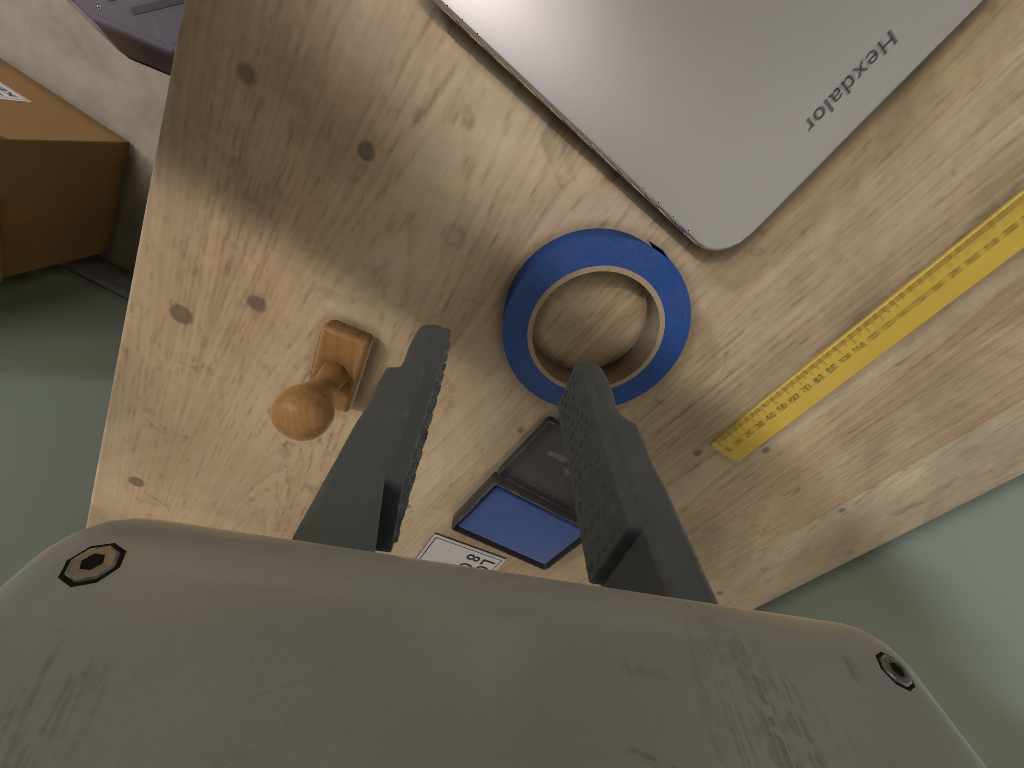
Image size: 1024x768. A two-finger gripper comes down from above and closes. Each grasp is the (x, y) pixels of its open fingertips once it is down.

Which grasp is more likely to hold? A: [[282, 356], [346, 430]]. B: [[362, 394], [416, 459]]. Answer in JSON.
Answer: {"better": "A", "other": "misses"}

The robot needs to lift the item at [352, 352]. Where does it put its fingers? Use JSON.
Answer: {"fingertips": [[270, 379], [360, 413]]}

